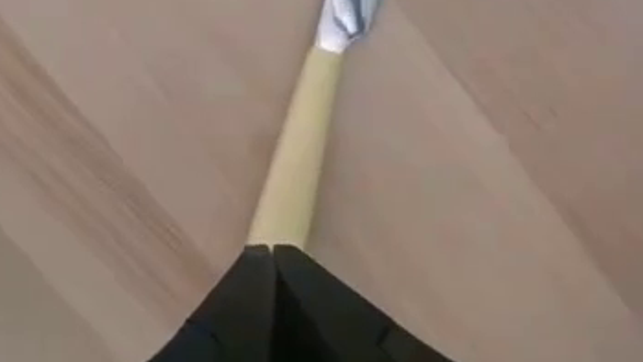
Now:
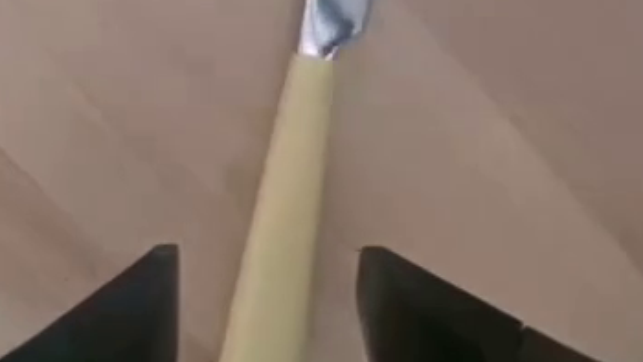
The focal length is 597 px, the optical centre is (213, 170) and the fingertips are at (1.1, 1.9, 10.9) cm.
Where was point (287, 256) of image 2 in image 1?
[295, 213]
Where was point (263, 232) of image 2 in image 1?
[272, 199]
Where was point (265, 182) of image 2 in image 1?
[277, 157]
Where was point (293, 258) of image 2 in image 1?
[299, 215]
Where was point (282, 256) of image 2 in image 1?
[291, 213]
